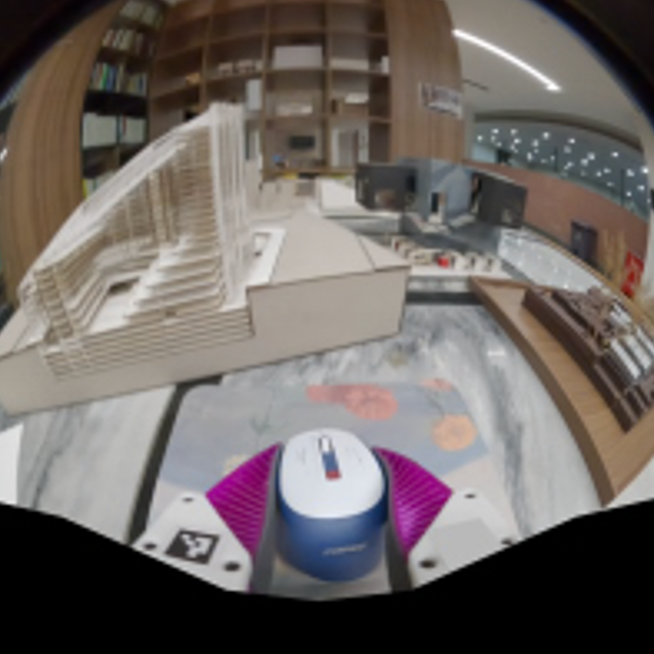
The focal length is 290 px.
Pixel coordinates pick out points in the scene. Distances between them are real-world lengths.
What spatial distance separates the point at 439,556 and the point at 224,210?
0.817 ft

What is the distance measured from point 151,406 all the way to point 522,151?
7197 millimetres

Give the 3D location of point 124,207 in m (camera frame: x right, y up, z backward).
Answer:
(-0.224, 0.137, -0.243)

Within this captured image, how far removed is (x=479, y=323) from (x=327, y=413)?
0.865ft

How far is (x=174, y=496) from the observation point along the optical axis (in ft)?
0.524

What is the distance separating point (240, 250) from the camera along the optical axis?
0.268 meters

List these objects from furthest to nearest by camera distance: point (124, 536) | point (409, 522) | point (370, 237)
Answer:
point (370, 237), point (124, 536), point (409, 522)

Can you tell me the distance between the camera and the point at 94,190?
4.093ft

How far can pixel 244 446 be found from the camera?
0.204m

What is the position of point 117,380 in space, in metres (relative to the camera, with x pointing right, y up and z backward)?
(-0.206, -0.050, -0.227)

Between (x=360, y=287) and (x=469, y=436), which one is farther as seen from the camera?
(x=360, y=287)

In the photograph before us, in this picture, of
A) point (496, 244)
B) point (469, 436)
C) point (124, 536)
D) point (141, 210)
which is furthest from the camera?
point (496, 244)

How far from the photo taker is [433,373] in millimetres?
281

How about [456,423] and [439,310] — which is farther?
[439,310]

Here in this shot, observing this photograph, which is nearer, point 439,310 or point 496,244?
point 439,310

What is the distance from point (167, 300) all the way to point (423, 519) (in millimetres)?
240

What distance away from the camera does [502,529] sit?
0.204ft

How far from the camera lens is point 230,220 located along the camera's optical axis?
230mm

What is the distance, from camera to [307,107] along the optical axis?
8.302 ft

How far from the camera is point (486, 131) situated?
4958 mm

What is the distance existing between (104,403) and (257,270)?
0.213m

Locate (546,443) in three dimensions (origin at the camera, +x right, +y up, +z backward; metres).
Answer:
(0.207, -0.106, -0.195)

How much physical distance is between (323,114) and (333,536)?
8.818ft
